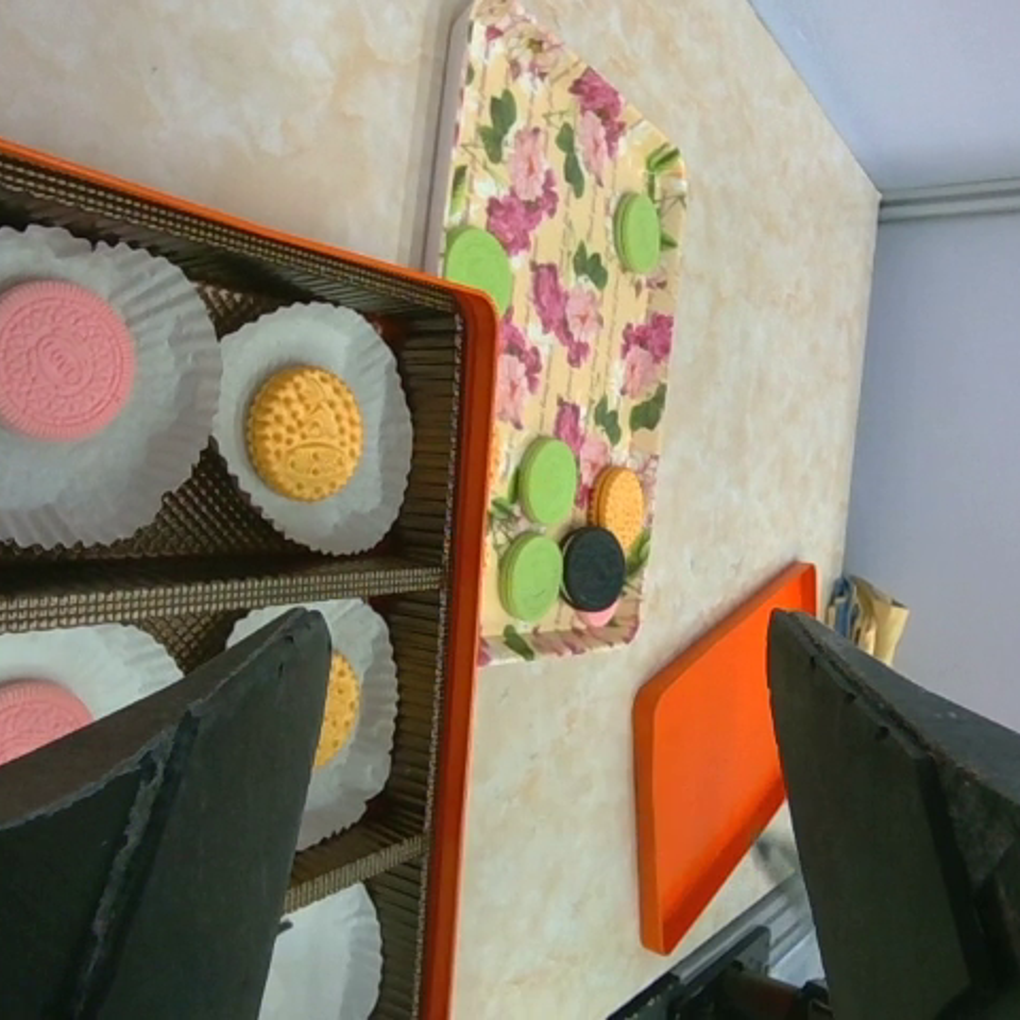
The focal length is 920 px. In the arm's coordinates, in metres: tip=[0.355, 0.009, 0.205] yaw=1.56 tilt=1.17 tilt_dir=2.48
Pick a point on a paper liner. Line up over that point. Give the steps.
Paper liner: at (56, 494)
Going straight down, the gripper lands at: (23, 561)
Offset right in the image ~ 0.013 m
Offset up in the image ~ 0.018 m
Image right, in the arm's axes = (cos(yaw), sin(yaw)) = (cos(1.56), sin(1.56)) = (0.011, 1.000)
Image up, in the arm's axes = (-sin(yaw), cos(yaw)) = (-1.000, 0.011)
Move = offset right * image right + offset up * image up = 0.013 * (0.011, 1.000) + 0.018 * (-1.000, 0.011) = (-0.018, 0.013) m
New position = tip + move = (0.355, 0.009) + (-0.018, 0.013) = (0.337, 0.022) m
Length of the move = sqrt((-0.018)**2 + 0.013**2) = 0.022 m
Lined up already (within 0.02 m)? 0.022 >= 0.02, so no
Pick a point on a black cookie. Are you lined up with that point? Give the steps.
Black cookie: at (593, 564)
Going straight down, the gripper lands at: (23, 561)
Offset right in the image ~ 0.298 m
Offset up in the image ~ -0.026 m
Image right, in the arm's axes = (cos(yaw), sin(yaw)) = (cos(1.56), sin(1.56)) = (0.011, 1.000)
Image up, in the arm's axes = (-sin(yaw), cos(yaw)) = (-1.000, 0.011)
Move = offset right * image right + offset up * image up = 0.298 * (0.011, 1.000) + (-0.026) * (-1.000, 0.011) = (0.029, 0.298) m
New position = tip + move = (0.355, 0.009) + (0.029, 0.298) = (0.384, 0.307) m
Length of the move = sqrt(0.029**2 + 0.298**2) = 0.299 m
Lined up (within 0.02 m)? 0.299 >= 0.02, so no
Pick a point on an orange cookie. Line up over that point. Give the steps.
Orange cookie: at (300, 413)
Going straight down, the gripper lands at: (23, 561)
Offset right in the image ~ 0.097 m
Offset up in the image ~ 0.045 m
Image right, in the arm's axes = (cos(yaw), sin(yaw)) = (cos(1.56), sin(1.56)) = (0.011, 1.000)
Image up, in the arm's axes = (-sin(yaw), cos(yaw)) = (-1.000, 0.011)
Move = offset right * image right + offset up * image up = 0.097 * (0.011, 1.000) + 0.045 * (-1.000, 0.011) = (-0.044, 0.097) m
New position = tip + move = (0.355, 0.009) + (-0.044, 0.097) = (0.311, 0.106) m
Length of the move = sqrt((-0.044)**2 + 0.097**2) = 0.107 m
Lined up already (within 0.02 m)? 0.107 >= 0.02, so no
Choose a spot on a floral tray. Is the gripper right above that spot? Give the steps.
Floral tray: at (557, 147)
Going straight down, the gripper lands at: (23, 561)
Offset right in the image ~ 0.268 m
Offset up in the image ~ 0.187 m
Image right, in the arm's axes = (cos(yaw), sin(yaw)) = (cos(1.56), sin(1.56)) = (0.011, 1.000)
Image up, in the arm's axes = (-sin(yaw), cos(yaw)) = (-1.000, 0.011)
Move = offset right * image right + offset up * image up = 0.268 * (0.011, 1.000) + 0.187 * (-1.000, 0.011) = (-0.184, 0.270) m
New position = tip + move = (0.355, 0.009) + (-0.184, 0.270) = (0.171, 0.279) m
Length of the move = sqrt((-0.184)**2 + 0.270**2) = 0.327 m
Lined up (within 0.02 m)? 0.327 >= 0.02, so no
